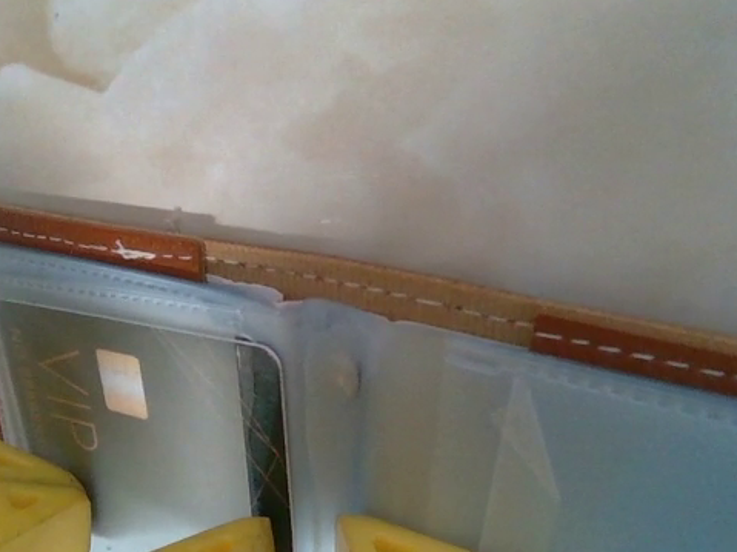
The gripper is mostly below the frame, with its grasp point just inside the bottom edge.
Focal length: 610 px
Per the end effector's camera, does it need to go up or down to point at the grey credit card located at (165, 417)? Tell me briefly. Looks like up.
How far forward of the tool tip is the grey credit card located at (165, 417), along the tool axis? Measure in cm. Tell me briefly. About 1.1 cm along the axis.
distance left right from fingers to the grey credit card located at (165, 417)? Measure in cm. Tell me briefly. Estimate: 2.2 cm left.
